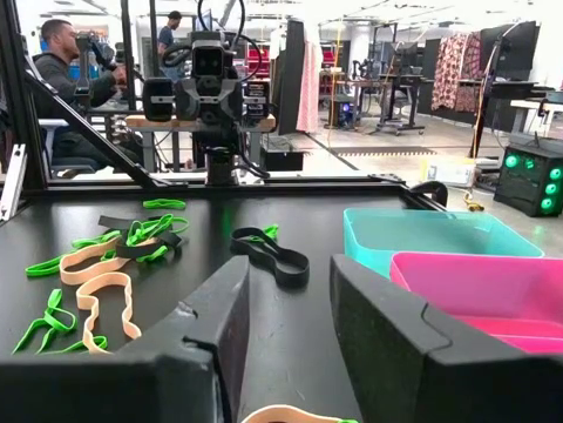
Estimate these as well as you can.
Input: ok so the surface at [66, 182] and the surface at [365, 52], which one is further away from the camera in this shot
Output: The surface at [365, 52] is farther.
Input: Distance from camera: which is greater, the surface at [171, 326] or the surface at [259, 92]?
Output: The farther one is the surface at [259, 92].
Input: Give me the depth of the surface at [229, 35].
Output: It's 59.1 cm away.
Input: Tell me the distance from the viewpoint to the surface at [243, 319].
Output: 9.4 cm from the camera.
